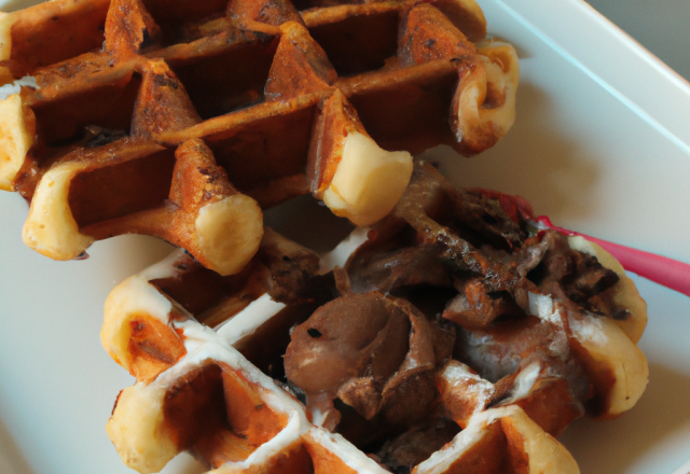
- i need the depth for the chocolate ice cream scoop
(Unit: cm)
- That's 18.3 cm.
- i need the depth for the waffle at pixel [382, 348]
(Unit: cm)
- That's 18.4 cm.
- i need the depth for the surface at [426, 109]
(Unit: cm)
- That's 21.9 cm.
- i need the depth for the waffle square hole at pixel [87, 113]
(Unit: cm)
- That's 21.0 cm.
- i need the depth for the surface at [305, 231]
(Unit: cm)
- That's 23.5 cm.
- i need the depth for the surface at [177, 196]
(Unit: cm)
- That's 20.0 cm.
